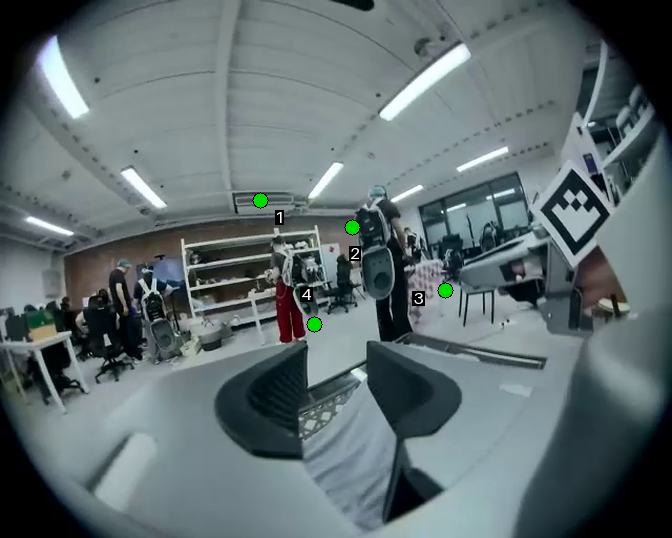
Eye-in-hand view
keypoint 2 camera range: 5.29 m.
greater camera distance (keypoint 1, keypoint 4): Keypoint 1.
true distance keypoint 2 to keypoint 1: 3.07 m.
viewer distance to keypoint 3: 3.05 m.
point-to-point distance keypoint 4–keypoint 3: 2.89 m.
